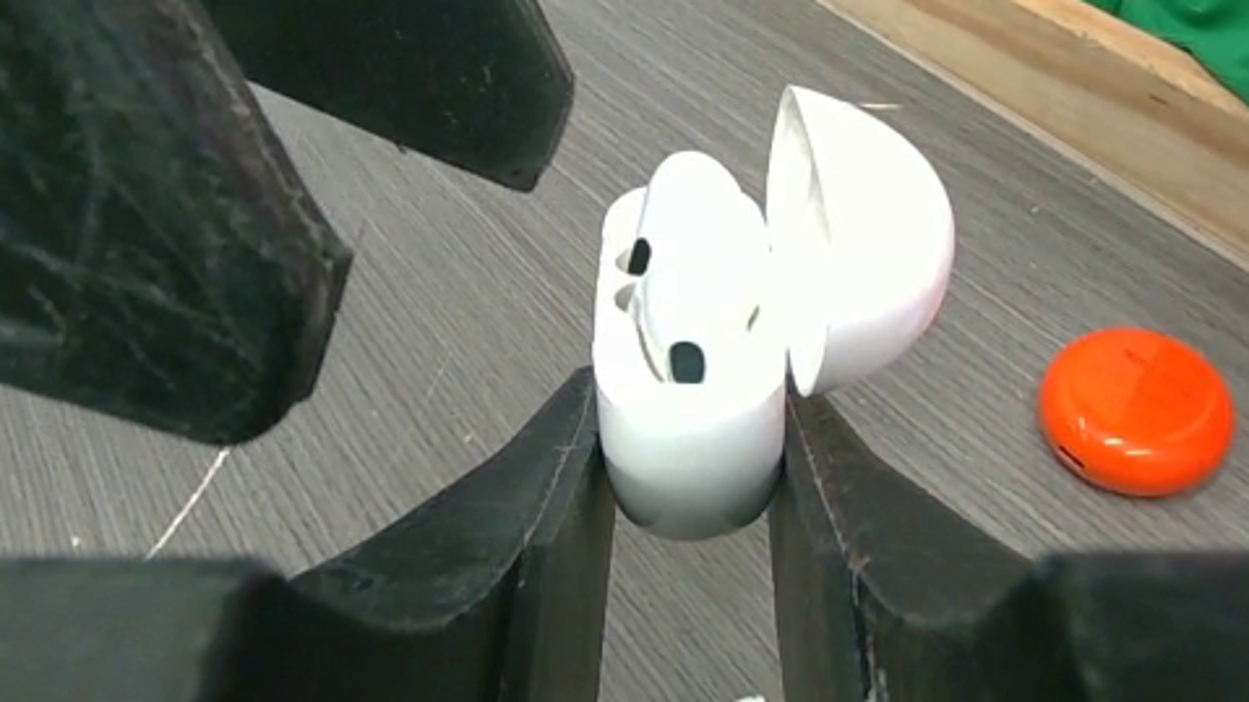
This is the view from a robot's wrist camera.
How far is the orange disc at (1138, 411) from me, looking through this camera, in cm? 26.6 cm or so.
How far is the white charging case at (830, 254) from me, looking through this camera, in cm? 10.5 cm or so.
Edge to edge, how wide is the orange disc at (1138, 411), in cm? Probably around 4.9 cm.
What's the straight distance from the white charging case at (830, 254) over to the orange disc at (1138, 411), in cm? ~19.3 cm
